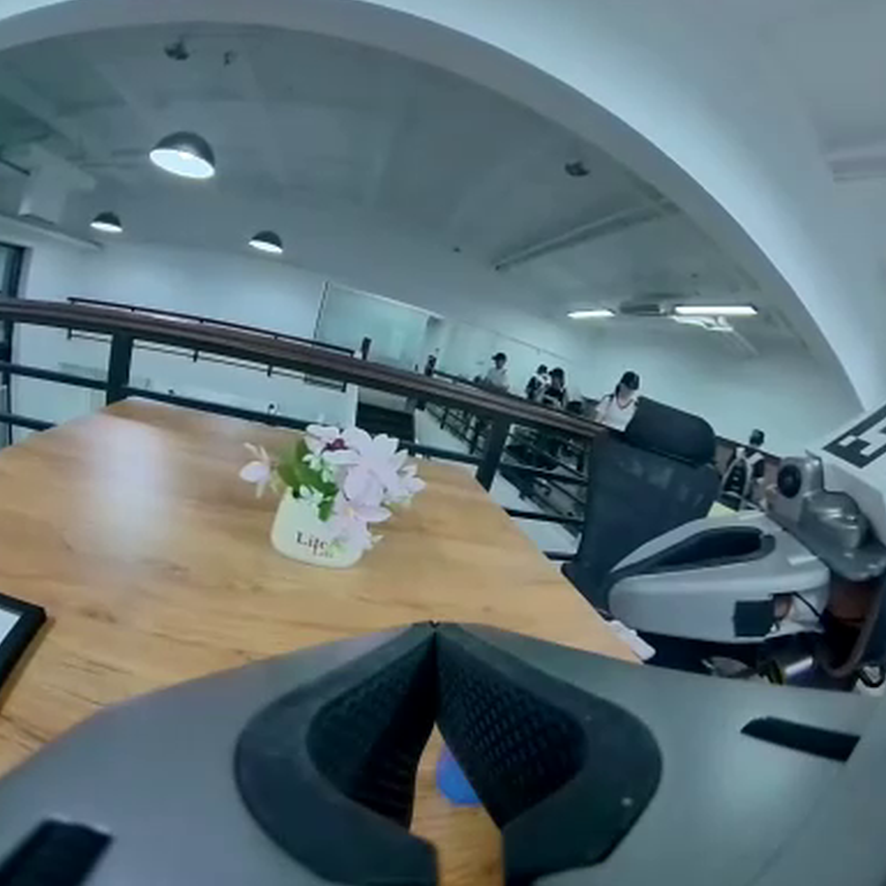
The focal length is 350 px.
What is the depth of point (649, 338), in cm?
528.0
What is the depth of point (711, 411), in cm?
418.2
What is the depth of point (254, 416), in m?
1.007
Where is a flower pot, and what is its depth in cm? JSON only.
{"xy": [301, 538], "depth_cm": 41.6}
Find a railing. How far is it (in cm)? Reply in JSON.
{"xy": [511, 418], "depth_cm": 120.0}
